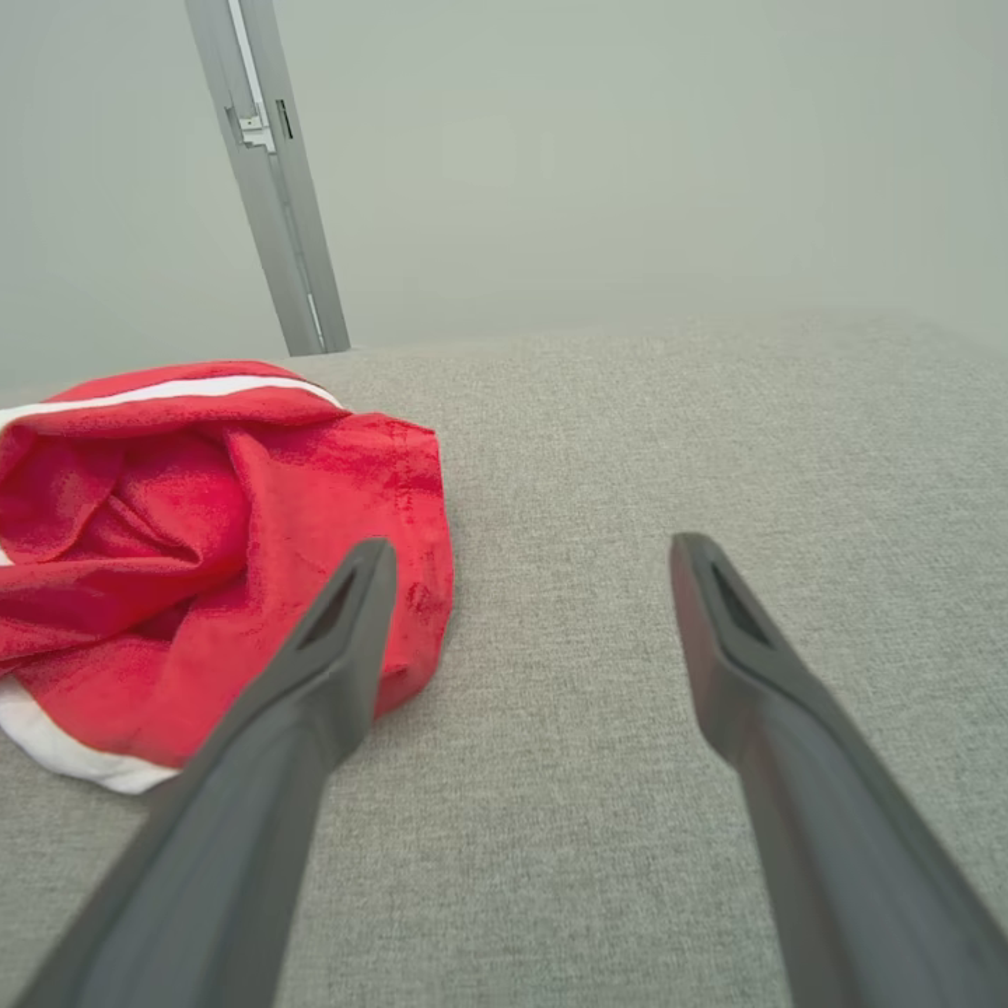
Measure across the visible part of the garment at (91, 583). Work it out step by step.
Actual span ≈ 12.3 cm
Edges: (37, 404), (152, 784)
Span in pixels = √((152 − 37)² + (784 − 404)²) = 397 px
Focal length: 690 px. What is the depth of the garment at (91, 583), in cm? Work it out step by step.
Depth = focal length × actual span ÷ span in pixels = 690 × 12.3 ÷ 397 = 21.4 cm
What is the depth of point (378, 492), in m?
0.255
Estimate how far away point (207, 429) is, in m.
0.244
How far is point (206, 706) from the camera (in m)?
0.186
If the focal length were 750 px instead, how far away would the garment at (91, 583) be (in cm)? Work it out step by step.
Depth = focal length × actual span ÷ span in pixels = 750 × 12.3 ÷ 397 = 23.2 cm
